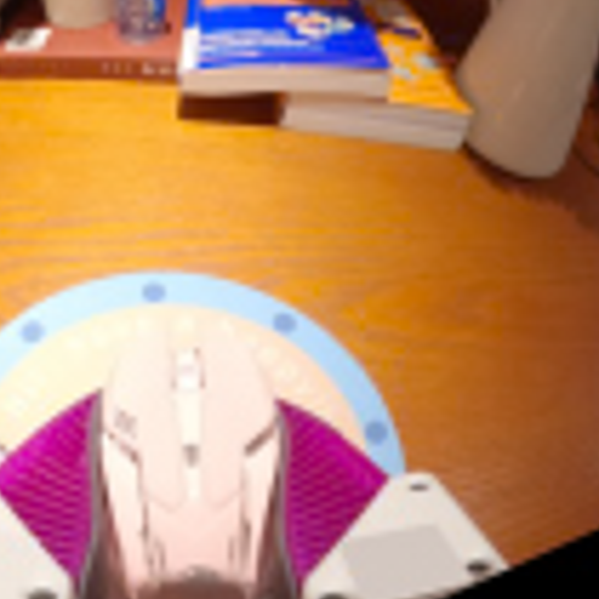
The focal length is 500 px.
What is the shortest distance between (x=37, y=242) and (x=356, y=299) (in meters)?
0.185

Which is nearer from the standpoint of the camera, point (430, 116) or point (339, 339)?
point (339, 339)

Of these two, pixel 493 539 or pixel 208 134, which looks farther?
pixel 208 134

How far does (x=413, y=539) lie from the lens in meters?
0.086

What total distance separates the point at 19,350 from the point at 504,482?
0.859 ft

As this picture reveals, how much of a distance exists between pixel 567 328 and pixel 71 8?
0.448 m

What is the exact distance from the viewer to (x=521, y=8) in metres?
0.300

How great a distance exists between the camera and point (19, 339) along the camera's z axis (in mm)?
222

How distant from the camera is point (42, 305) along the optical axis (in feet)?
0.771

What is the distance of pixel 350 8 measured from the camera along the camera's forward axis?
1.177ft

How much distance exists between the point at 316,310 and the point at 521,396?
0.447 feet

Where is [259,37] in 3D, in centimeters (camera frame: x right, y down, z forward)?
(-2.2, -18.5, 32.1)

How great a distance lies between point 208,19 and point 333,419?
296mm

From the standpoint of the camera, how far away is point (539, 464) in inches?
9.81

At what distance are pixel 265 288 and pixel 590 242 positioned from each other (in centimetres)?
28.0

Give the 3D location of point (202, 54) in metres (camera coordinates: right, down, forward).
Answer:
(-0.061, -0.166, 0.306)

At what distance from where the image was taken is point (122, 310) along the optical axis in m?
0.245

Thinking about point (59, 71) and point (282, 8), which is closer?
point (59, 71)

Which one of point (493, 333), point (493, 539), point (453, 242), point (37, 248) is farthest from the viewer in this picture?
point (453, 242)

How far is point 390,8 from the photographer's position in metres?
0.421

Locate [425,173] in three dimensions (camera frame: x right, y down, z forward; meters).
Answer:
(0.096, -0.088, 0.355)

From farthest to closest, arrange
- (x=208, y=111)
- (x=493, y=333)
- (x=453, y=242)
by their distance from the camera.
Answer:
(x=208, y=111), (x=453, y=242), (x=493, y=333)

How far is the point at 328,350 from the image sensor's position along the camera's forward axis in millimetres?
258
